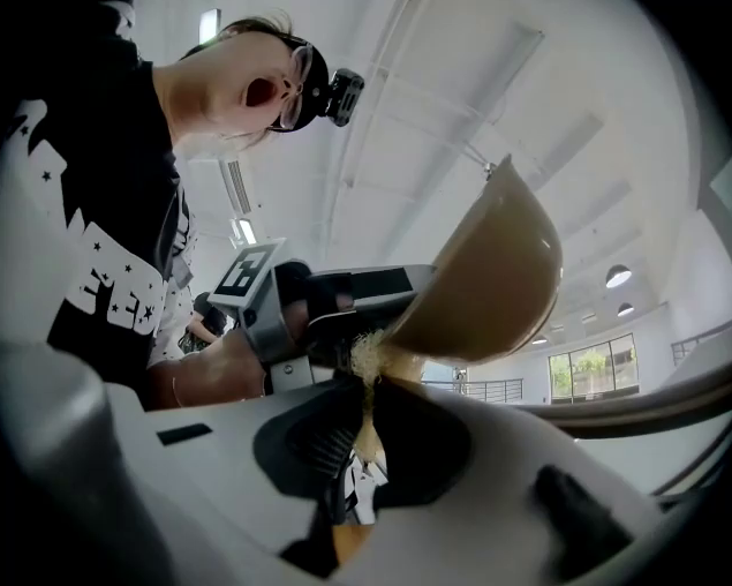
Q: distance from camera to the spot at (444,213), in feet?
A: 9.6 feet
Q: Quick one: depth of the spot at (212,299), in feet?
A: 0.4 feet
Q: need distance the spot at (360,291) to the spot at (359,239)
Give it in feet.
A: 12.6 feet
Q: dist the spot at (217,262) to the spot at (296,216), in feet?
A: 9.6 feet
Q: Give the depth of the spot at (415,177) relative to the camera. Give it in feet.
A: 7.7 feet
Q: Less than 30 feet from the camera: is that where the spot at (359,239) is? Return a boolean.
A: true
